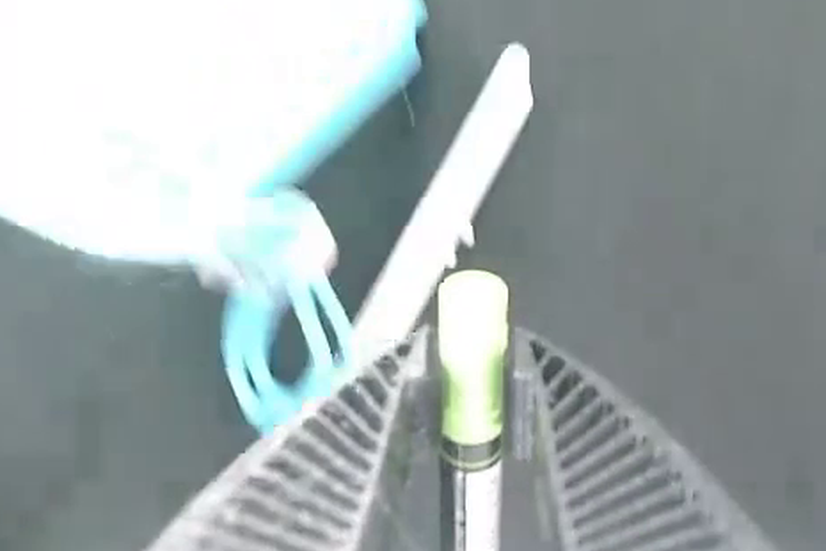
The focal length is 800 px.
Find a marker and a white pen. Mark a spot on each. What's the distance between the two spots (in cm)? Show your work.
Marker: pixel (473, 343), depth ≈ 12.7 cm
White pen: pixel (450, 192), depth ≈ 32.8 cm
Offset across the image ≈ 4.2 cm
Depth offset = 32.8 - 12.7 = 20.1 cm
Straight-line distance = sqrt(offset across the image^2 + depth offset^2) = sqrt(4.2^2 + 20.1^2) = 20.5 cm
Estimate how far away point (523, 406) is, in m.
0.12
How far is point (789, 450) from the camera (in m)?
0.33
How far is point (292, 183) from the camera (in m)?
0.32
